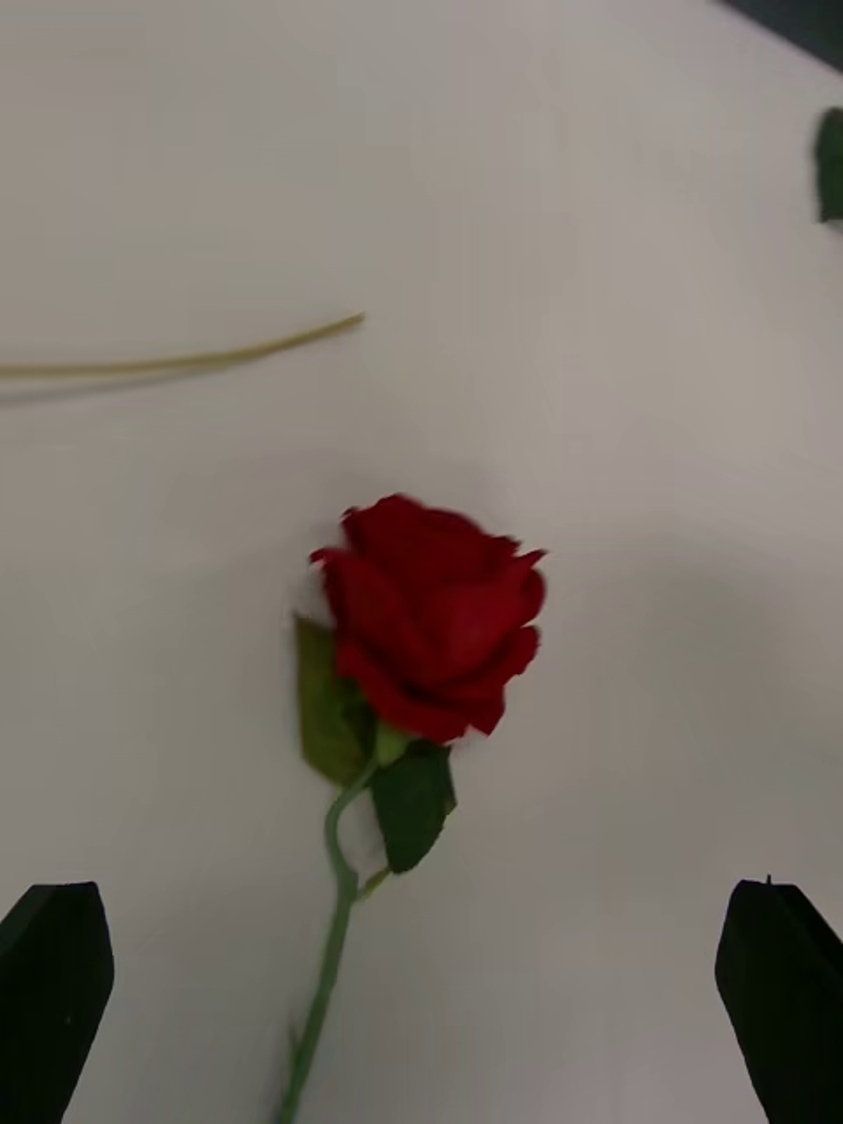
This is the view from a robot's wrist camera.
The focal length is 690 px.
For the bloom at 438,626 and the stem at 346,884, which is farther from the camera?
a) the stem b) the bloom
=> a
